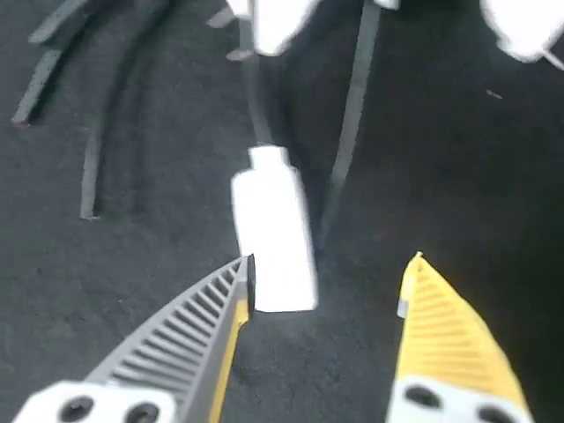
Query: Looking at the white connector, how wide is it? [metres] Just the number.
Result: 0.024
Query: What's the overall length of the white connector? [metres] Just the number.
Result: 0.057
Query: In the actual world, the white connector near x=274, y=248 is how far from the black bench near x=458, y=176? [metres] Just the number.
Result: 0.077
